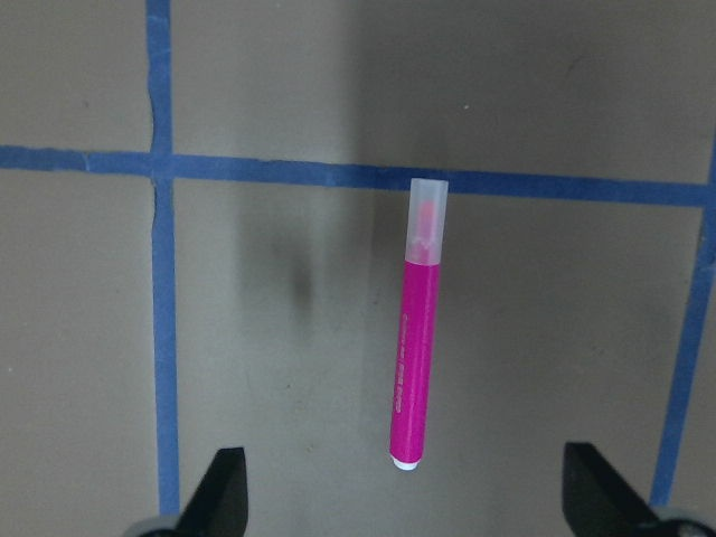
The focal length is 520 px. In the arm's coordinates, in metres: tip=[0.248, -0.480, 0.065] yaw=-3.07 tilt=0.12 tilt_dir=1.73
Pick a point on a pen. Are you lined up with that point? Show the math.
Pen: pixel (414, 359)
Where the gripper would land: (387, 364)
Gap right in the image ≈ 0.011 m
Gap up in the image ≈ 0.007 m
Image right, in the arm's axes = (cos(yaw), sin(yaw)) = (cos(-3.07), sin(-3.07)) = (-0.997, -0.072)
Image up, in the arm's axes = (-sin(yaw), cos(yaw)) = (0.072, -0.997)
Move = gap right × image right + gap up × image up = 0.011 × (-0.997, -0.072) + 0.007 × (0.072, -0.997) = (-0.010, -0.008) m
Goal = tip + move = (0.248, -0.480) + (-0.010, -0.008) = (0.238, -0.488) m
Length of the move = √((-0.010)² + (-0.008)²) = 0.013 m
Lined up (within 0.02 m)? 0.013 < 0.02, so yes
